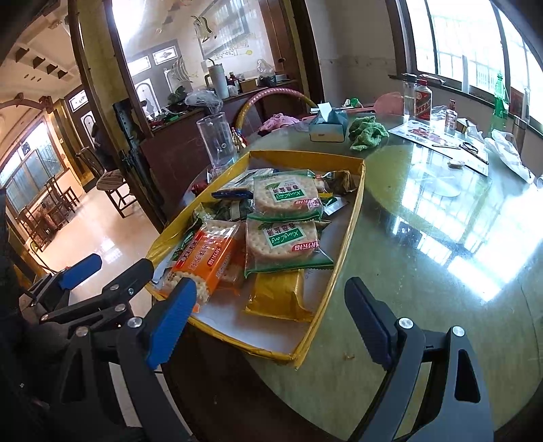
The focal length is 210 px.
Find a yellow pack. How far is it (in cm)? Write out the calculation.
Position in the image: (278, 296)
Endpoints: (279, 271), (279, 319)
Size in the image = 319 - 271 = 48 px
Actual size ≈ 4.6 cm
Distance from the camera = focal length * actual size / size in the image = 210 * 4.6 / 48 = 20.1 cm
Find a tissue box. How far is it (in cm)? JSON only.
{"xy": [327, 124], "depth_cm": 44.1}
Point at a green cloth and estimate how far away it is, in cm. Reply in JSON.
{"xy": [368, 133], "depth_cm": 41.2}
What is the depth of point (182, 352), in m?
0.201
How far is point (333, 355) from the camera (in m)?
0.180
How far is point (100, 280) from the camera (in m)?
1.385
